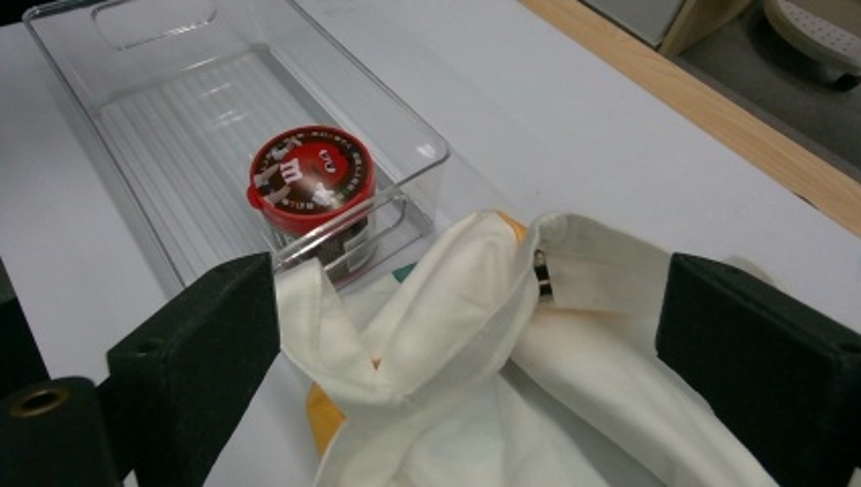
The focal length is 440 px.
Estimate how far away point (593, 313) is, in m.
0.245
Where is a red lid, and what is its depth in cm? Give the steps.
Location: (311, 167)
Edges: (251, 204), (363, 148)
Size in the image = √((363 - 251)² + (204 - 148)²) = 125 px
Actual size ≈ 6.6 cm
Depth = focal length · actual size / size in the image = 440 · 6.6 / 125 = 23.2 cm
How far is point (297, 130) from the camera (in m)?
0.247
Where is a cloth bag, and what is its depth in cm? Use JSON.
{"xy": [486, 380], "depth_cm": 21.6}
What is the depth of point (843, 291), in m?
0.313
